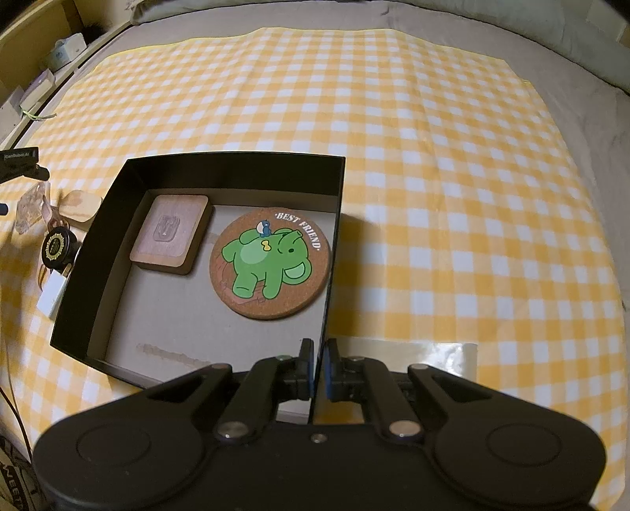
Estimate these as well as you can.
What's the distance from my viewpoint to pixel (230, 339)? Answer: 21.1 cm.
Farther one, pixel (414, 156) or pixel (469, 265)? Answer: Pixel (414, 156).
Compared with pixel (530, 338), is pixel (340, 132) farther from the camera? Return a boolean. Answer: True
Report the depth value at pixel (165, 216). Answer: 24.2 cm.
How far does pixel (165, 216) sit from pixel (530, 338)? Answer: 34.8 cm.
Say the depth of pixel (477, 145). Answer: 29.7 cm.
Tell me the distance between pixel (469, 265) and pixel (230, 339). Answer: 20.7 cm.
